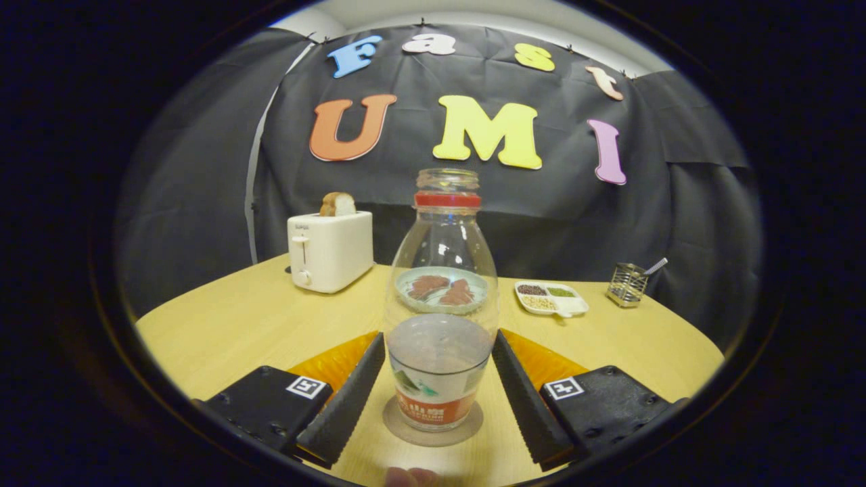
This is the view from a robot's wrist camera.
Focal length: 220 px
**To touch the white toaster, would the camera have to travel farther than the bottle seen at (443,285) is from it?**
yes

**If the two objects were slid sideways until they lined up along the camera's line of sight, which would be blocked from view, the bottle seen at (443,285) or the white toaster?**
the white toaster

